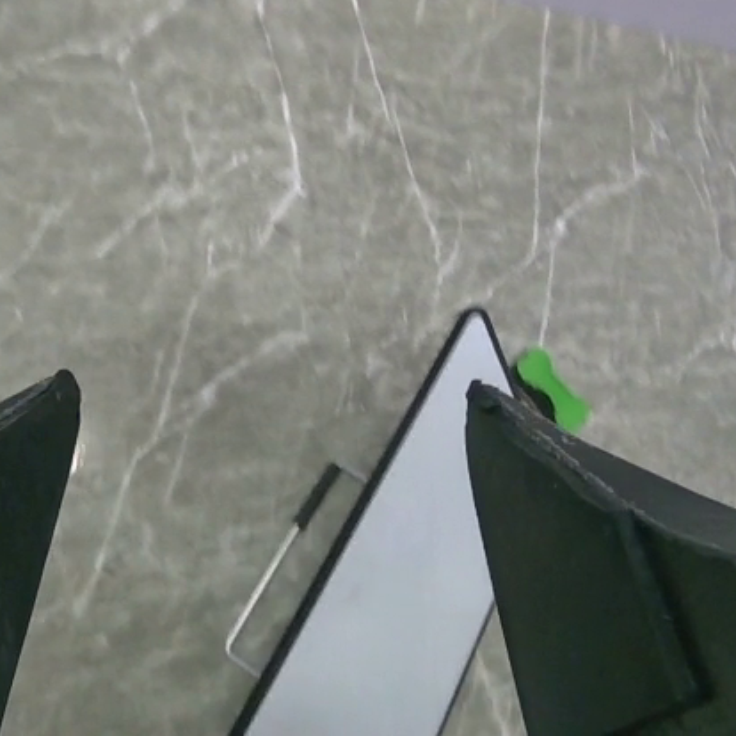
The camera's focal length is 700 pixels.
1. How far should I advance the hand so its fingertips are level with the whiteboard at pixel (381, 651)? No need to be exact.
2 centimetres
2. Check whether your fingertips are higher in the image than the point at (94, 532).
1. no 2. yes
2
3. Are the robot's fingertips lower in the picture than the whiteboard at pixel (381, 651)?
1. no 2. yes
1
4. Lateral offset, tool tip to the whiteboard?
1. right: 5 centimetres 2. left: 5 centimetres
1
